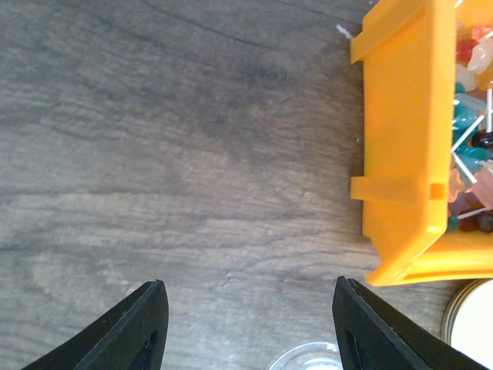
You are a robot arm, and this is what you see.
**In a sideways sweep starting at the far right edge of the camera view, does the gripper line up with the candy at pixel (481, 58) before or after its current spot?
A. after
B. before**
B.

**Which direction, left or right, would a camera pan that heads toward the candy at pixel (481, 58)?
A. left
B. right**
B.

